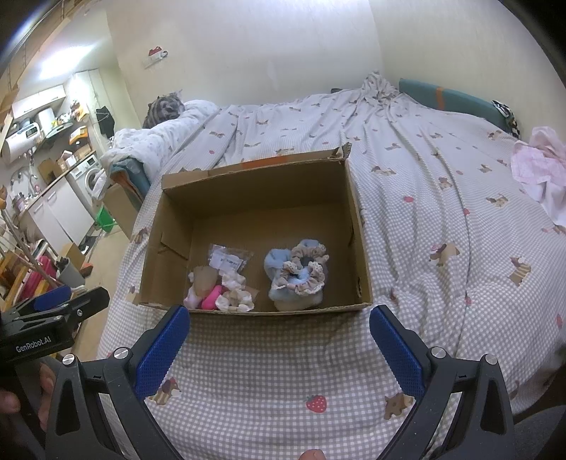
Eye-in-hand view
From the viewpoint of this photo, the surface at (298, 295) is 0.256 metres away.
distance from the surface at (409, 223) to the surface at (298, 295) is roughly 0.238 metres
In terms of distance to the camera, between the surface at (283, 197) and the surface at (217, 294) the larger belongs to the surface at (283, 197).
Straight-line distance, the surface at (172, 275) to the surface at (418, 222): 0.420 metres.
The surface at (172, 275) sits 0.319 metres from the camera.
The range from the camera to the surface at (409, 223) is 0.333 metres.
The surface at (283, 197) and the surface at (459, 195) sit about 0.382 metres from each other.
